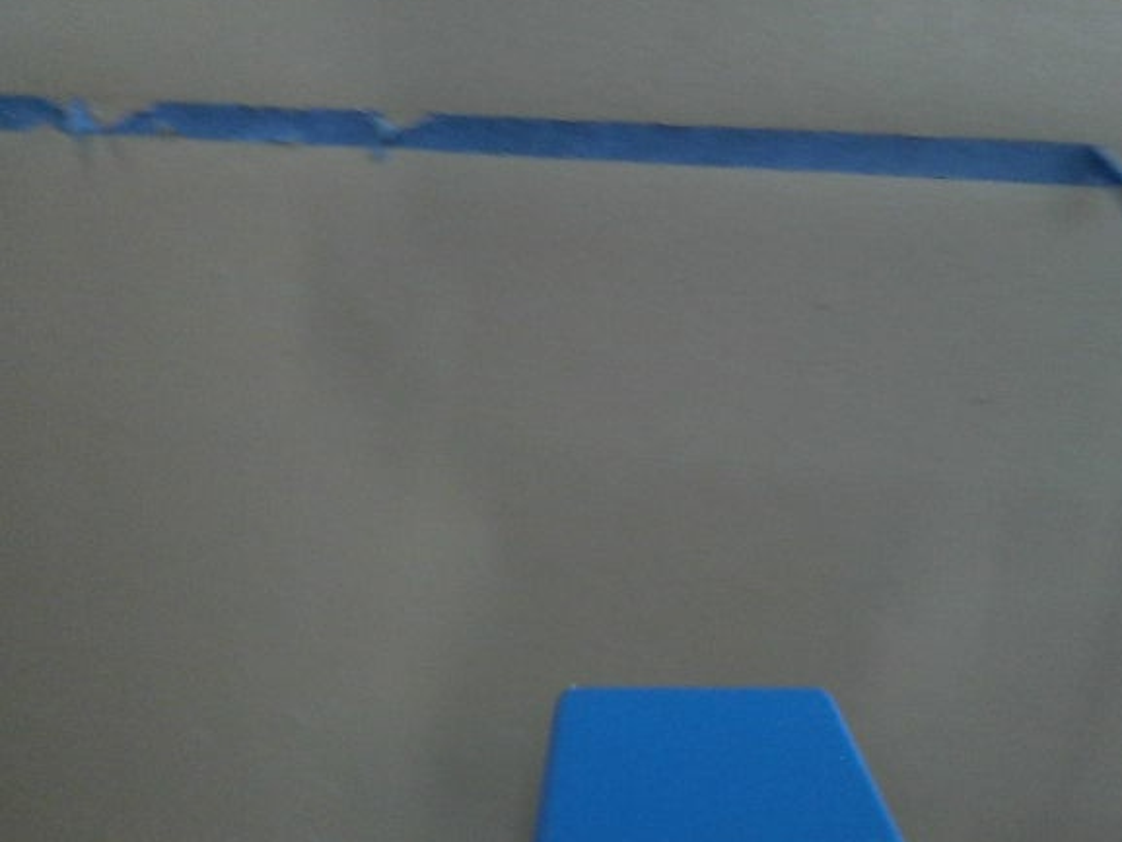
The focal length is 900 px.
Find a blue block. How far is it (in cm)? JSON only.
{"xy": [675, 786], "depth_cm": 12.6}
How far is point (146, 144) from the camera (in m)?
0.25
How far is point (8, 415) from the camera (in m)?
0.26
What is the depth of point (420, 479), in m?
0.25
